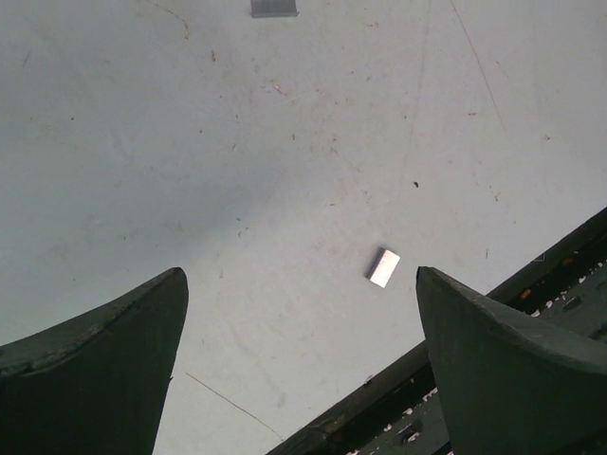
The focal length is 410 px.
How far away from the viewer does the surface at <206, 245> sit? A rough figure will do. 23 cm
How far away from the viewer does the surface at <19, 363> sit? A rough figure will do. 7 cm
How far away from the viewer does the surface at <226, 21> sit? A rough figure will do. 23 cm
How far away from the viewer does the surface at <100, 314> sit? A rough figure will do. 10 cm
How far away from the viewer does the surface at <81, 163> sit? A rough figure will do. 22 cm
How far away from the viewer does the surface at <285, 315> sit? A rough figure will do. 25 cm
